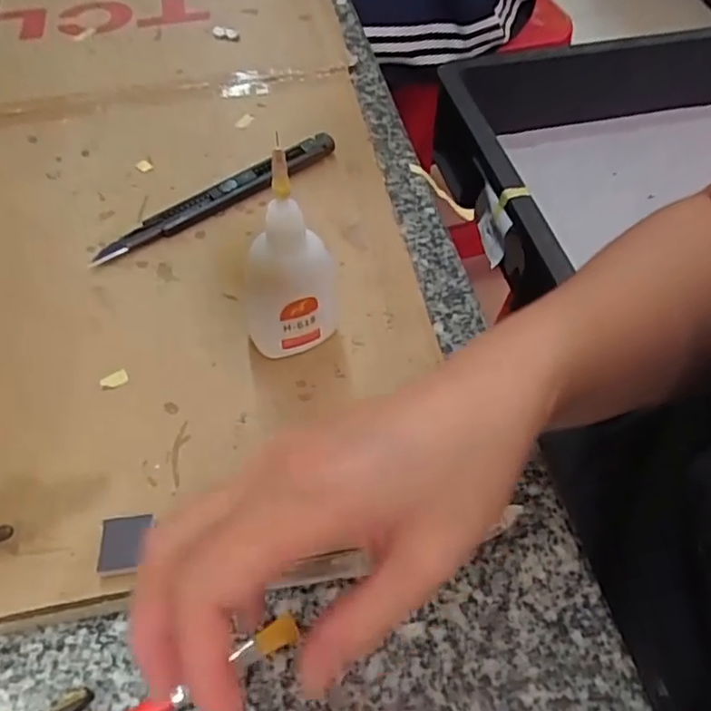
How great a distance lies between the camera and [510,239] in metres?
0.59

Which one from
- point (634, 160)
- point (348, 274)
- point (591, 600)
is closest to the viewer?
point (591, 600)

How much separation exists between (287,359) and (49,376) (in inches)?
4.51

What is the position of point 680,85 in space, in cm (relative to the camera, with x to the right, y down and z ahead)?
(40.7, -33.8, 80.0)

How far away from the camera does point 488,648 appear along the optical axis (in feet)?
0.78

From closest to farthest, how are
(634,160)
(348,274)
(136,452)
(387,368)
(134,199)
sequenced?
1. (136,452)
2. (387,368)
3. (348,274)
4. (134,199)
5. (634,160)

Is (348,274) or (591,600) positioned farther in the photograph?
(348,274)

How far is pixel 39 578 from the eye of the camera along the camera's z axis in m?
0.25

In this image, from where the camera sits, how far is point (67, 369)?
308mm

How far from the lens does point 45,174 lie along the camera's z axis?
1.293 ft

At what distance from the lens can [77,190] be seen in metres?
0.38

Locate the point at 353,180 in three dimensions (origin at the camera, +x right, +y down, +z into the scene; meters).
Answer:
(-0.001, -0.106, 0.389)

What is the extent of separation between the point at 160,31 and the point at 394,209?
256 mm

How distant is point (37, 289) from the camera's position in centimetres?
33.9

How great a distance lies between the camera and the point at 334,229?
14.16 inches

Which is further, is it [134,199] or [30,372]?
[134,199]

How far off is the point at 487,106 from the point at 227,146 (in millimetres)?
441

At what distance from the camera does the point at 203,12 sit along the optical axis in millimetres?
518

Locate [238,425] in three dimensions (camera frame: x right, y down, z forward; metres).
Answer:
(-0.052, 0.032, 0.287)

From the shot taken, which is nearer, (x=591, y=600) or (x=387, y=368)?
(x=591, y=600)

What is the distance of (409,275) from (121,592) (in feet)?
0.69

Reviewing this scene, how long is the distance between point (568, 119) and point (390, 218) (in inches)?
21.01

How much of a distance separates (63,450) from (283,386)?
100 millimetres
